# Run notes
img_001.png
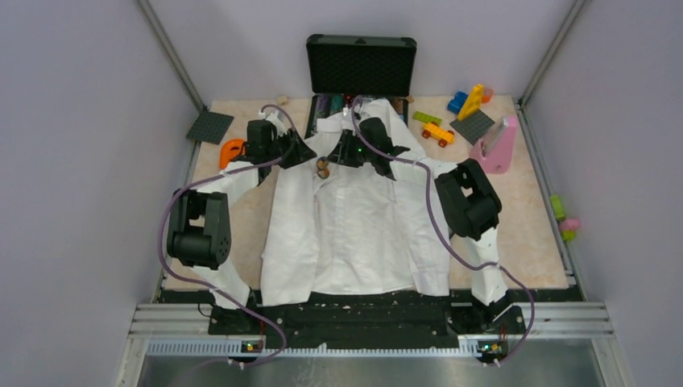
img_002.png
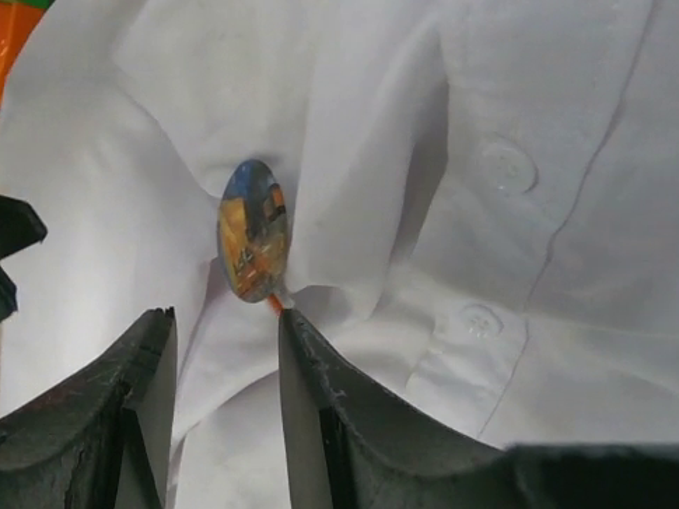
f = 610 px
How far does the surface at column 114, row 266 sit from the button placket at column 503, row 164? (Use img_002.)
18.5 cm
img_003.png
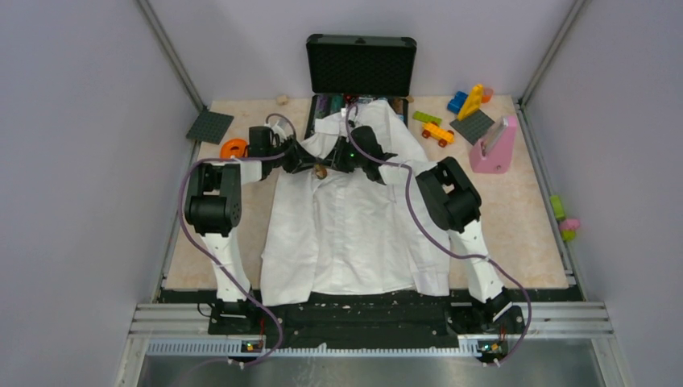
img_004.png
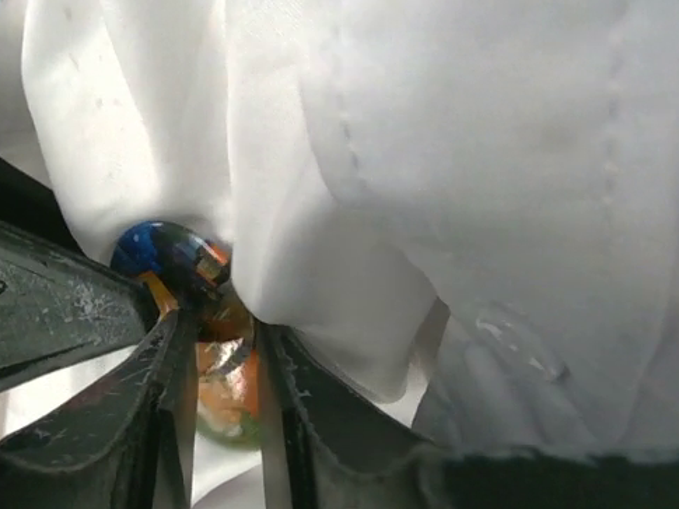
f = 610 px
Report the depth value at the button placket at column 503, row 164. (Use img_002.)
11.6 cm
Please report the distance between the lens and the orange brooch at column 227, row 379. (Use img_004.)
14.6 cm
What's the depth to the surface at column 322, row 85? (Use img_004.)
9.8 cm
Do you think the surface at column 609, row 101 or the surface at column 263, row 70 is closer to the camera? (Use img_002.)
the surface at column 609, row 101
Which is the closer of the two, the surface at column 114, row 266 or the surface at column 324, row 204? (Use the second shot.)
the surface at column 324, row 204
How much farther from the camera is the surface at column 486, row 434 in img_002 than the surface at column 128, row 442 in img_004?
12.1 cm
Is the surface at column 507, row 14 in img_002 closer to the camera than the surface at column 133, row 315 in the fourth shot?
yes
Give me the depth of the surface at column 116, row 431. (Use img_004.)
7.2 cm
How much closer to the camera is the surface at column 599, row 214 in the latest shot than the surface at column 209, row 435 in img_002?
13.8 cm
